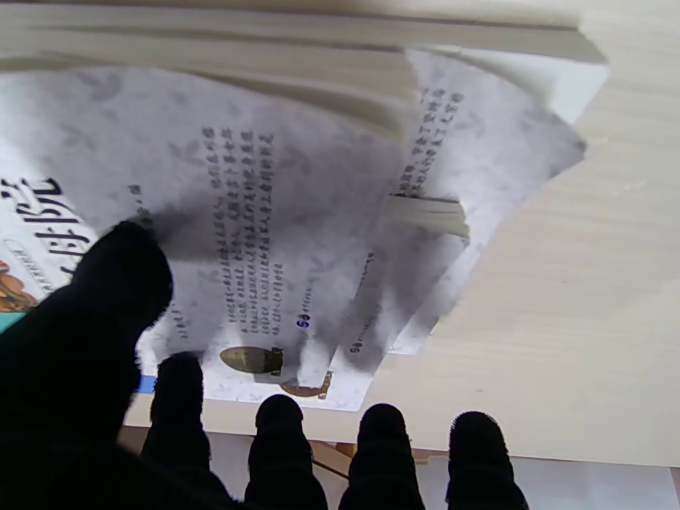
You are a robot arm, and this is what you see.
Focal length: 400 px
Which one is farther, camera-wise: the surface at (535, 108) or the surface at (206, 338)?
The surface at (206, 338).
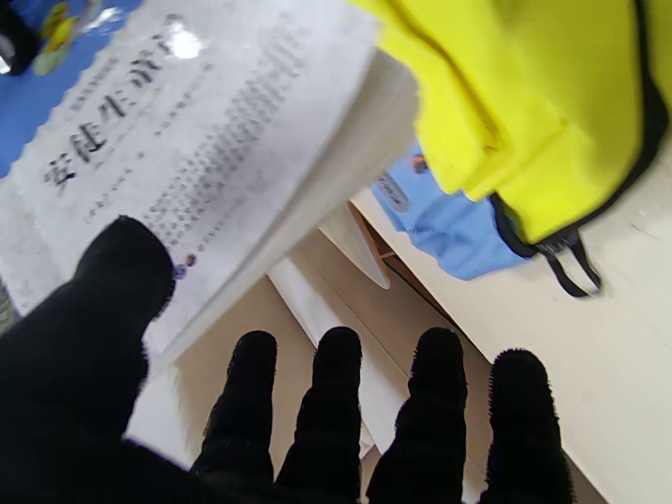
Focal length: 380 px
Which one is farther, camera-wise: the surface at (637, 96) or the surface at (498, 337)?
The surface at (498, 337).
